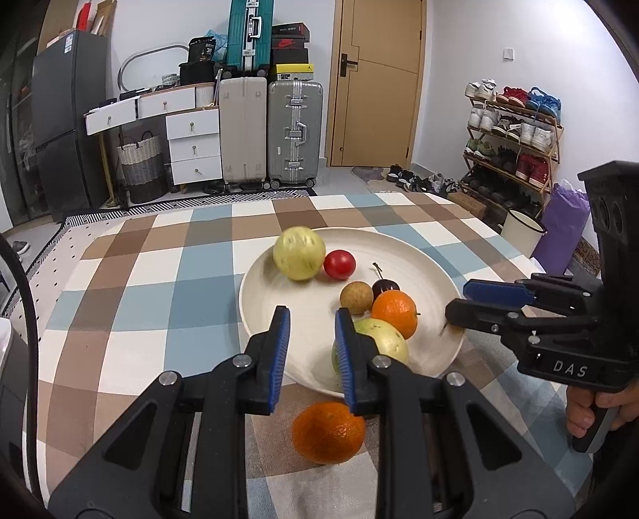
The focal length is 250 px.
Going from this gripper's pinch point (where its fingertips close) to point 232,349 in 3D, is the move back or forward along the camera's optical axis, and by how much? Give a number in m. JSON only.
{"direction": "forward", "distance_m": 0.040}

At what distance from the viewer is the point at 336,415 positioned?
108 mm

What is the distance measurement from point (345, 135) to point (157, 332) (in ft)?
7.17

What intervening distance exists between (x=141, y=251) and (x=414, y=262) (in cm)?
32.8

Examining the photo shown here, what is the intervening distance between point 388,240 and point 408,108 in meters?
2.33

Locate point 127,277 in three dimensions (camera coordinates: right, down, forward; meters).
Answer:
(-0.209, 0.031, 0.218)

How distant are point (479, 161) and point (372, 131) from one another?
1.08 m

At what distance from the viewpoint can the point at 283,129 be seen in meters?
1.40

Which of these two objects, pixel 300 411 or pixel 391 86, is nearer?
pixel 300 411

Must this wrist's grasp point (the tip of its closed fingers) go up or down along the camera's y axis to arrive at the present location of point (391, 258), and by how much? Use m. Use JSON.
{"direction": "up", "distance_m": 0.026}

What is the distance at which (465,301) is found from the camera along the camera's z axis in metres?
0.14

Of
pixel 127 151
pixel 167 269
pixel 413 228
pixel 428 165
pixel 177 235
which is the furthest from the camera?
pixel 428 165

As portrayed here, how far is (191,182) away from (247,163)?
43.8 cm

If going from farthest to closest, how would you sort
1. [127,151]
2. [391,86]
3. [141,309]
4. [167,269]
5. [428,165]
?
[428,165] → [391,86] → [127,151] → [167,269] → [141,309]

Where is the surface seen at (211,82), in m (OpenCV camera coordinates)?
(-0.616, -1.022, 1.148)

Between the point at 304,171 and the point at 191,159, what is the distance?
29.87 inches

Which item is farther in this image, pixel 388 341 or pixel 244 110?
pixel 244 110

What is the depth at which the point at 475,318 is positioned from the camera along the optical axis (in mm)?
126

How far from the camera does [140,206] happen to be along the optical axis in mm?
1342

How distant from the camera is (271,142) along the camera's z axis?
4.720ft

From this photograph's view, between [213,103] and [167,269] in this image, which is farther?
[213,103]

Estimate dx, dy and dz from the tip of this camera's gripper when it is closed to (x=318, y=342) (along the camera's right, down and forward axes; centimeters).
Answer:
(0.5, 3.7, 5.1)

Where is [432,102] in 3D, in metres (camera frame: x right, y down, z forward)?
(1.139, -1.409, 1.819)

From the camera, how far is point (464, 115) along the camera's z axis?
1.50 m

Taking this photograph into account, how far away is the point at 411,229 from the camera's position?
347mm

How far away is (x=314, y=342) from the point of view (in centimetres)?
18.1

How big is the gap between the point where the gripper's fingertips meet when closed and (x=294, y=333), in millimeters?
66
